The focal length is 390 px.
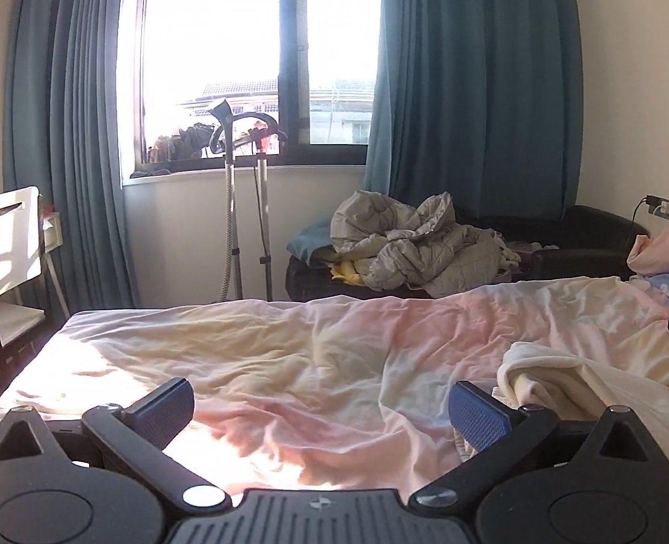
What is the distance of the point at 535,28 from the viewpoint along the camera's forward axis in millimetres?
1623

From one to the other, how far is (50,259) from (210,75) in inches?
47.86

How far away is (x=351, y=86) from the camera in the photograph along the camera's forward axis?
6.077 ft

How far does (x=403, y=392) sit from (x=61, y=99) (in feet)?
6.484

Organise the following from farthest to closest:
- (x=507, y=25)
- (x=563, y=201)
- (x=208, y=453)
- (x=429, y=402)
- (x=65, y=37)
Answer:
1. (x=563, y=201)
2. (x=507, y=25)
3. (x=65, y=37)
4. (x=429, y=402)
5. (x=208, y=453)

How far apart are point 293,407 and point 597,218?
185.9cm

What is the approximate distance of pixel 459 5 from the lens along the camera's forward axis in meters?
1.562

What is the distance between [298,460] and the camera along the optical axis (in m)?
0.408

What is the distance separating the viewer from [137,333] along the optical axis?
0.629 meters

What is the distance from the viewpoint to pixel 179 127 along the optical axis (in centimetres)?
186.5

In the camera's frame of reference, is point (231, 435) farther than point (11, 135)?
No

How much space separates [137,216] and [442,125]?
1.534 metres

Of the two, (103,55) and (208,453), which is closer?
(208,453)

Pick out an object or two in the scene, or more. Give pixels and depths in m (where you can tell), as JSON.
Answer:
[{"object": "dark sofa", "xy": [583, 247]}, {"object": "white chair", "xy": [9, 263], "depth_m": 1.046}, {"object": "cream knit sweater", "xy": [583, 384], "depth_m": 0.372}]

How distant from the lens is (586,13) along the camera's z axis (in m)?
1.503

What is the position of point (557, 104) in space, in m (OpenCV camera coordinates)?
(1.224, -0.922, 1.774)

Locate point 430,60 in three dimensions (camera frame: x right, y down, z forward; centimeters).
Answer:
(46.1, -99.9, 164.5)

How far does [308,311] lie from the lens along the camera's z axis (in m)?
0.774
